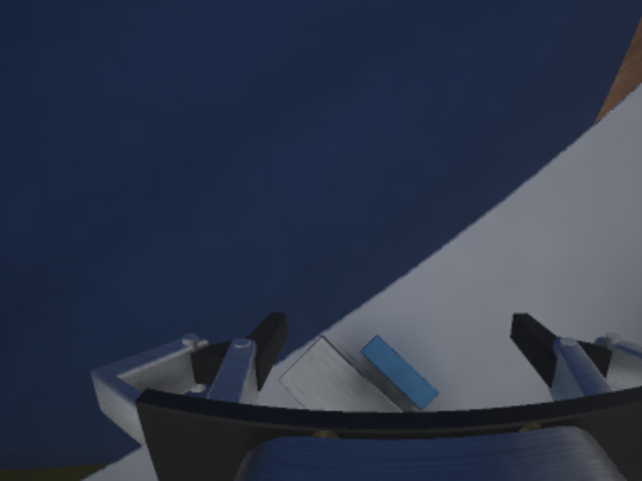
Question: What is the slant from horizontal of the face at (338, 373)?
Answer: 0 deg

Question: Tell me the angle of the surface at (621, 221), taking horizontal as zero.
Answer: 0 deg

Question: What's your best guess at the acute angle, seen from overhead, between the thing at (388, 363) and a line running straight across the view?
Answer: 48 deg

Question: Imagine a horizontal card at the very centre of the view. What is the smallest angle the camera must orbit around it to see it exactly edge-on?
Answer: 64 deg

